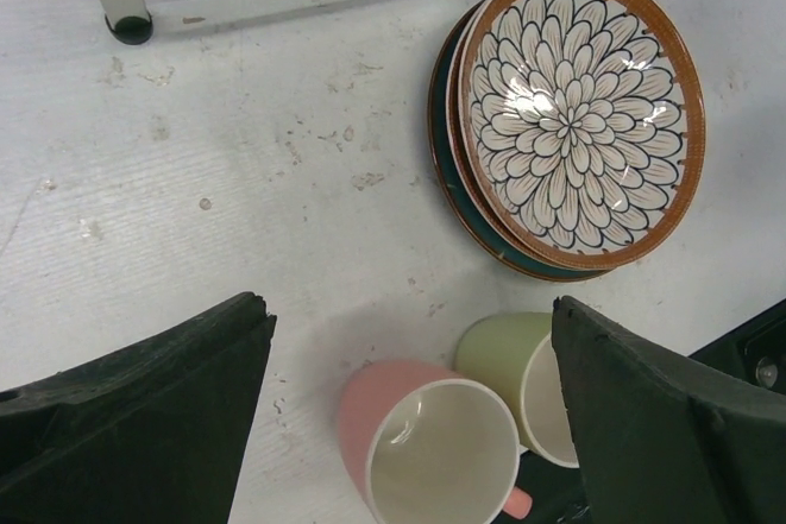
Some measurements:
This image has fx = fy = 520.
Which is closer to the fingertips of the gripper in this image, the pink mug @ (426, 425) or the plate @ (580, 105)?
Answer: the pink mug
Up or down: where is the plate @ (580, 105) in the image relative to the green mug @ (507, 358)?
Answer: up
As seen from the wrist camera, should the green mug @ (507, 358) be pushed left or right so that it lines up with the gripper?
Answer: left
